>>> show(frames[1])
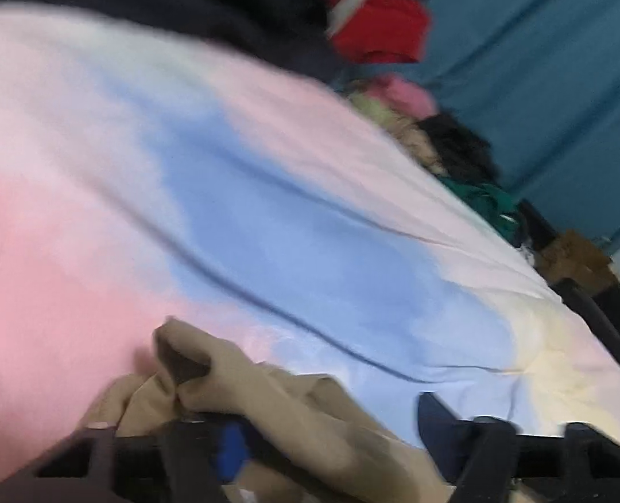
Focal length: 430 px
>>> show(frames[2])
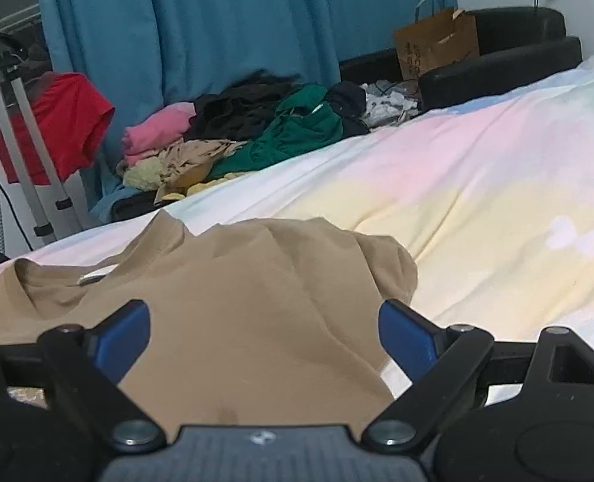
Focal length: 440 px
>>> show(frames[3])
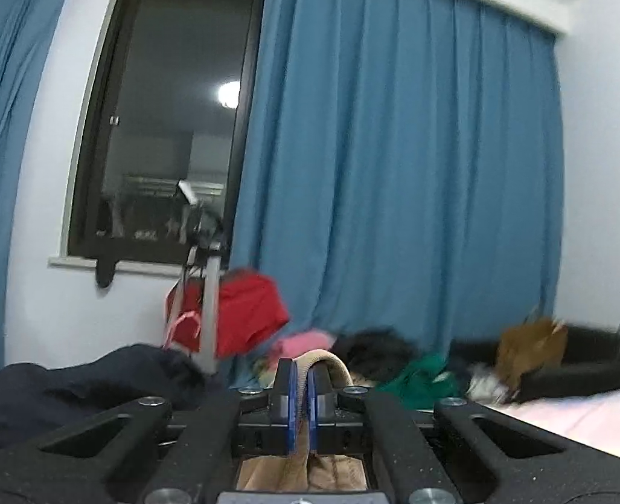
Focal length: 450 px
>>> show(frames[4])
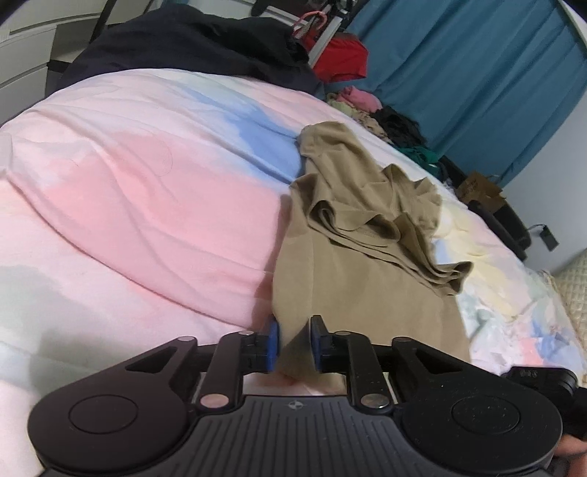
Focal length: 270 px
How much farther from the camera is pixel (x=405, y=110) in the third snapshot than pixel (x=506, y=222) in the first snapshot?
69.9 centimeters
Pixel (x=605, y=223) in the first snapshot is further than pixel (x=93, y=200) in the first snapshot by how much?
149.6 centimeters
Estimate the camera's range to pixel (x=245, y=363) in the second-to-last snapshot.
159.4 centimeters
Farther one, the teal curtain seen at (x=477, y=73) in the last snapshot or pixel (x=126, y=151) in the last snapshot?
the teal curtain seen at (x=477, y=73) in the last snapshot
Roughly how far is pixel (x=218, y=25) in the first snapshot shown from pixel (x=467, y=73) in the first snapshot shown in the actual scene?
126.2 centimeters
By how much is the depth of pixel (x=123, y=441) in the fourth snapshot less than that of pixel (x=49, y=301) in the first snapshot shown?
9.7 centimeters
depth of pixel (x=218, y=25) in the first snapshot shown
36.6 centimeters
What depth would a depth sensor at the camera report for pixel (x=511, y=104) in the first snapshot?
141.8 centimeters
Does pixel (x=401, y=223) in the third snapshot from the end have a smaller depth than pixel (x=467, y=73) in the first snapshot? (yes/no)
yes
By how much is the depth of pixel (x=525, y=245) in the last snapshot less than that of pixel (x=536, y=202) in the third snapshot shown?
71.7 centimeters
